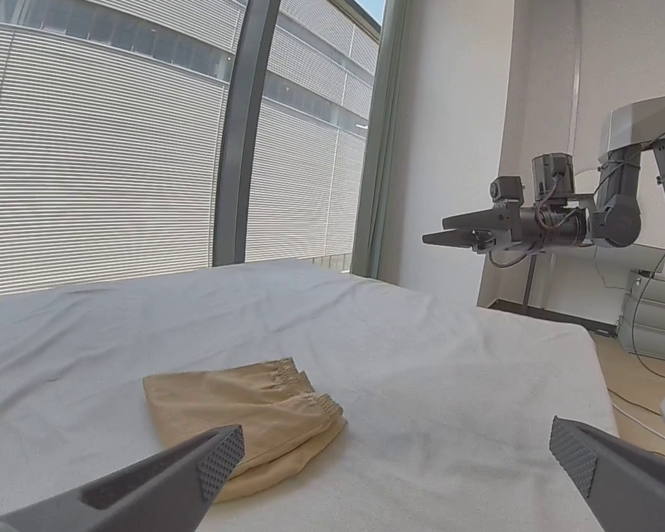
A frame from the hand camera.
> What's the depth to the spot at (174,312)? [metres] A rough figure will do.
0.9
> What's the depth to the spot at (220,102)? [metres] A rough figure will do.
1.4
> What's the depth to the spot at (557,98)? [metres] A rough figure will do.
2.1
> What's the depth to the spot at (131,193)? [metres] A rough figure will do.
1.2
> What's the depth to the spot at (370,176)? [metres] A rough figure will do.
2.1
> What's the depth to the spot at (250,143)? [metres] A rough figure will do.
1.5
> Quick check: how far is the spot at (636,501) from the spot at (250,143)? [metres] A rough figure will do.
1.6
